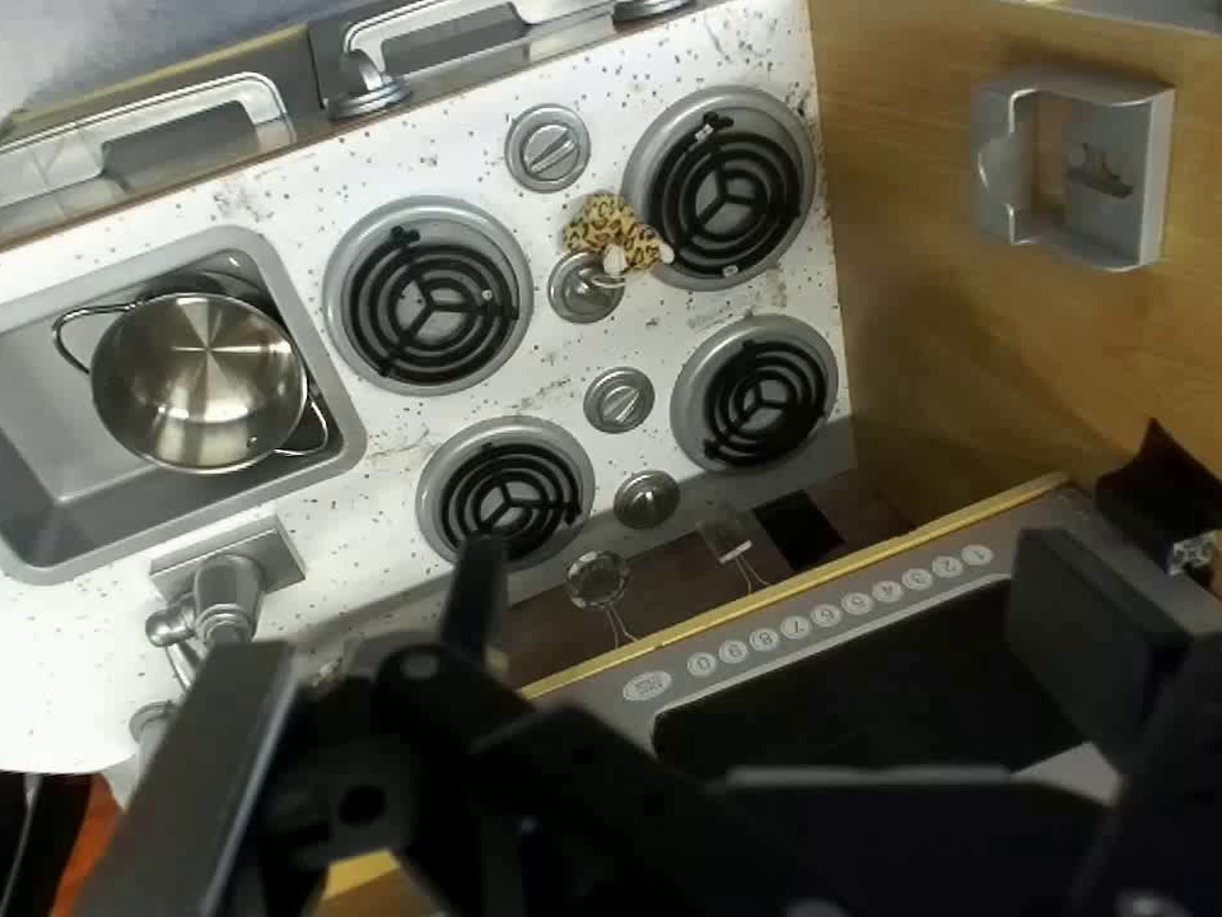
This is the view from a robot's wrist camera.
From the camera, how far is the pot in mm? Just the number.
596
Planning a pinch grasp on the pot: how wide is it in mm? Just the number.
127
